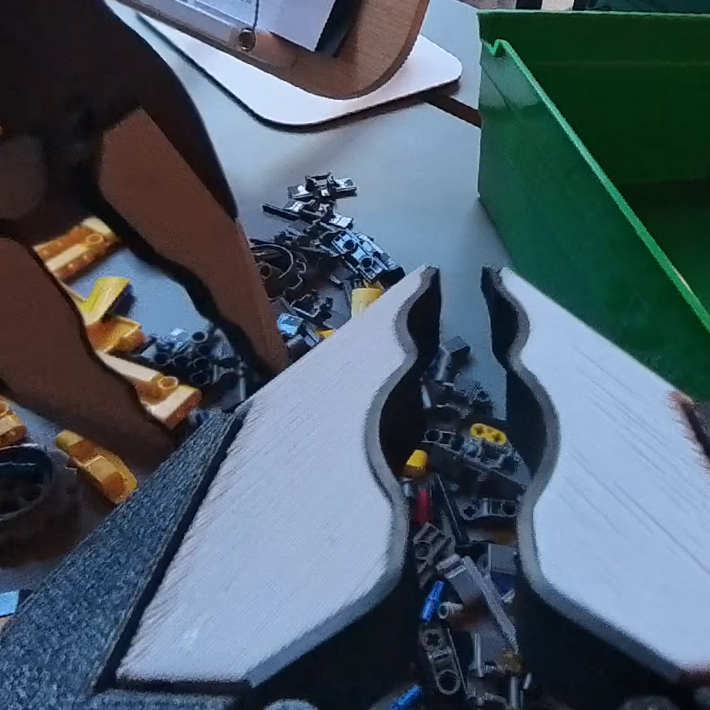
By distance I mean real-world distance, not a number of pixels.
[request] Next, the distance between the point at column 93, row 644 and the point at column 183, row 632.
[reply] 0.8 cm
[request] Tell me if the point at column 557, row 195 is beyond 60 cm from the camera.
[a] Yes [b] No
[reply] b
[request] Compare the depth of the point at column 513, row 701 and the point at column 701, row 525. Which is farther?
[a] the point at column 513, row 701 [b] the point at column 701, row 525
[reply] a
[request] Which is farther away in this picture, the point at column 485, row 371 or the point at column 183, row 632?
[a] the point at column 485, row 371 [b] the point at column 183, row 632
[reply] a
